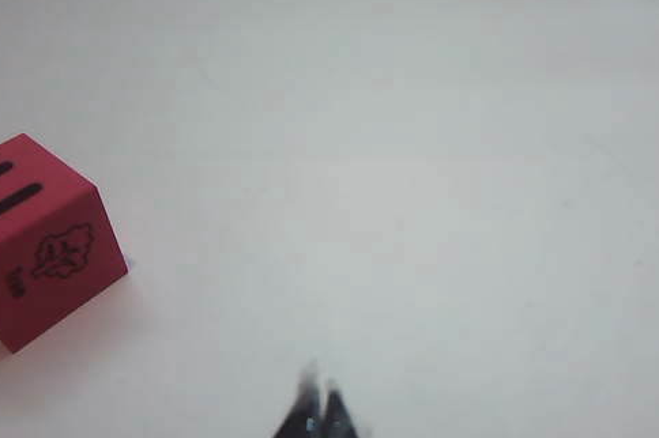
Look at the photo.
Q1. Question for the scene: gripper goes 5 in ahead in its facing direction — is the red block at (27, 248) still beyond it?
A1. no

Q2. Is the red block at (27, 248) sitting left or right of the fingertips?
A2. left

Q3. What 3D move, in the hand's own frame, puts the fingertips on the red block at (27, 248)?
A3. left 4.6 in, then down 2.3 in, then forward 4.2 in

